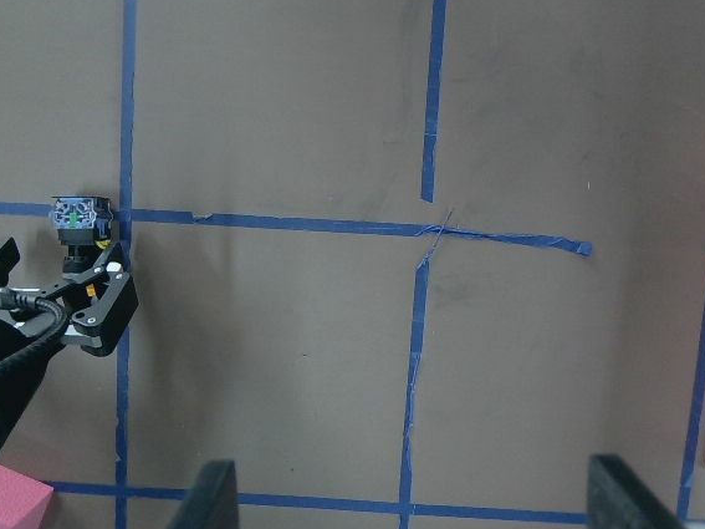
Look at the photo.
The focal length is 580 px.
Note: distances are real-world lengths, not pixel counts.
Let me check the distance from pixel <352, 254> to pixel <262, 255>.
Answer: 73 mm.
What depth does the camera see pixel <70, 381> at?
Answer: 490 mm.
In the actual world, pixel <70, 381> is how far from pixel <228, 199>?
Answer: 205 mm.
